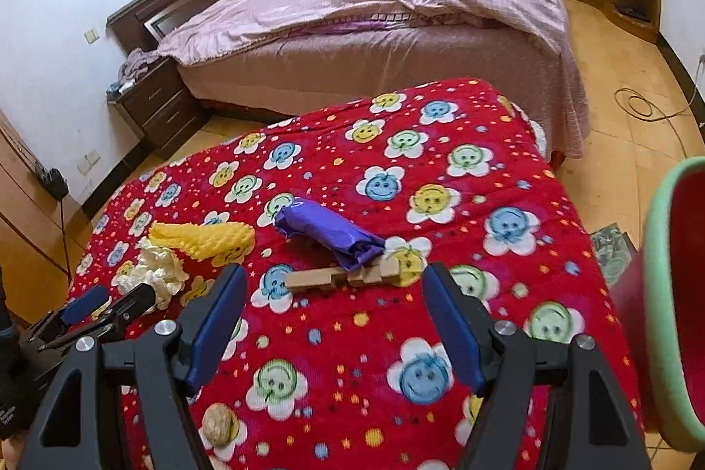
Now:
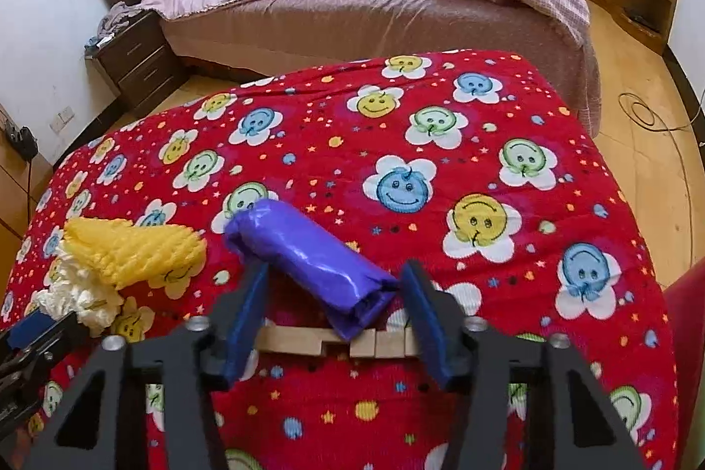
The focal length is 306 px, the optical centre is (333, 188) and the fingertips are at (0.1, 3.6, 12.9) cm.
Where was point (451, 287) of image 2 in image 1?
[411, 240]
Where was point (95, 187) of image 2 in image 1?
[154, 209]
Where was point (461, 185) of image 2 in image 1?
[420, 179]
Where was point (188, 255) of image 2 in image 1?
[244, 238]
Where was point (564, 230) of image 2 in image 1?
[492, 199]
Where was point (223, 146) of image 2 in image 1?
[260, 171]
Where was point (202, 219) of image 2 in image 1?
[250, 219]
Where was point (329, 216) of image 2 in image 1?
[335, 207]
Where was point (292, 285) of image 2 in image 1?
[315, 244]
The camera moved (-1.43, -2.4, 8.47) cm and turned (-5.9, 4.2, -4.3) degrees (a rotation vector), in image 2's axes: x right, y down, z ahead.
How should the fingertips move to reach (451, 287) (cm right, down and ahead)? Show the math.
Match in image 1: (411, 240)
Lens distortion: large, but it mostly cancels out here
Without the rotation = (411, 240) rotated by (5.9, -4.2, 4.3) degrees = (384, 212)
Disparity in y = 212 − 287 = -75 px
Pixels from centre = 212 − 188 = 24 px
Depth = (focal length × move down − pixels from centre × move ahead) / disparity = (306 × (-2.4) − 24 × 8.47) / (-75) = (-734.4 − 203.28) / (-75) = -937.68 / (-75) = 12.5 cm
Right of the camera ≈ 5.3 cm
Down from the camera ≈ 4.4 cm
Offset = (right, down, depth) − fingertips = (5.3, 4.4, 12.5) − (0.1, 3.6, 12.9) = (5.2, 0.8, -0.4) cm
Between the fingers? no
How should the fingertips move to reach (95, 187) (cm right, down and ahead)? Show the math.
Match in image 1: (154, 209)
Lens distortion: too large to triangulate
Depth by eye ≈ 23.0 cm
Right of the camera ≈ -23.1 cm
Down from the camera ≈ -0.1 cm
Offset = (right, down, depth) − fingertips = (-23.1, -0.1, 23.0) − (0.1, 3.6, 12.9) = (-23.2, -3.7, 10.1) cm
Between the fingers? no
